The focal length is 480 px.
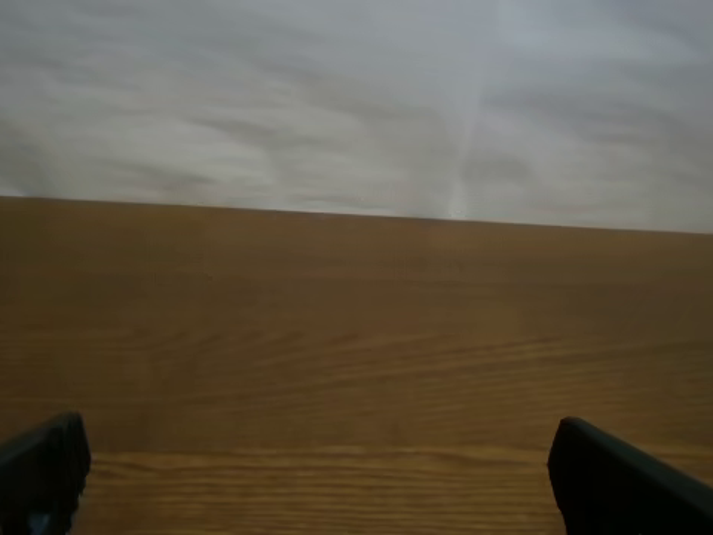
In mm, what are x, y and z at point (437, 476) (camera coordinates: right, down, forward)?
(50, 131, 307)

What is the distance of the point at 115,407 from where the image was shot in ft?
1.010

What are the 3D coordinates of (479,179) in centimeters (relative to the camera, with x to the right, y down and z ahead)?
(16.1, -11.8, 65.9)

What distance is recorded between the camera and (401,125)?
604 millimetres

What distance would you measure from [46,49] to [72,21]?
42 millimetres

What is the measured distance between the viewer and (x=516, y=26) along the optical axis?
1.871 feet

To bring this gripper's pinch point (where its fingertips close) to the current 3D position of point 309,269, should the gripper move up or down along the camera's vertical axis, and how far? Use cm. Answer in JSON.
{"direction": "up", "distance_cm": 3.4}

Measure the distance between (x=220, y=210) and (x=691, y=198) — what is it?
66.8cm

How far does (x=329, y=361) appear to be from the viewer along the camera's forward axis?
15.15 inches

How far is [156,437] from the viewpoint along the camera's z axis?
11.57 inches

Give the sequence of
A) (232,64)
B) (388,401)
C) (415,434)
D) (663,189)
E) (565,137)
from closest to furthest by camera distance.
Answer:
(415,434)
(388,401)
(232,64)
(565,137)
(663,189)

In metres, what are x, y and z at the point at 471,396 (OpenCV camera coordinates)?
(0.087, 0.098, 0.377)

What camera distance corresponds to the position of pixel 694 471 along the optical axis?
0.346m

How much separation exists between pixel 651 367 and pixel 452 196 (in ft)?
1.033

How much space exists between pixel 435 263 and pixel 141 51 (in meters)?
0.402

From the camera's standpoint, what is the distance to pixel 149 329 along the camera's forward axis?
0.384 m

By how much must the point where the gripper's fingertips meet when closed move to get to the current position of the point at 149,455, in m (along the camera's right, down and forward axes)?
(-0.118, 0.079, 0.186)

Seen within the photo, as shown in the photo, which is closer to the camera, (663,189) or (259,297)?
(259,297)

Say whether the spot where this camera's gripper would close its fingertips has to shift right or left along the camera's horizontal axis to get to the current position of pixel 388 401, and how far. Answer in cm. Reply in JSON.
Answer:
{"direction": "right", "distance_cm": 3.1}

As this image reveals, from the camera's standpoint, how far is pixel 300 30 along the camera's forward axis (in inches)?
20.80

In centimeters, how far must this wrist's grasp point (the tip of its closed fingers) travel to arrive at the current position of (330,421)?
24.6

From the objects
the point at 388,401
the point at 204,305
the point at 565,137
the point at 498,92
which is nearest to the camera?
the point at 388,401

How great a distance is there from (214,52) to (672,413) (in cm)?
54.9

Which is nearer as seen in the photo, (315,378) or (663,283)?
(315,378)

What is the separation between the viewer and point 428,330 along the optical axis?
1.457ft

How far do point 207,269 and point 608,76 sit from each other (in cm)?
53.7

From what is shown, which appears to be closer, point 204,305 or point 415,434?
point 415,434
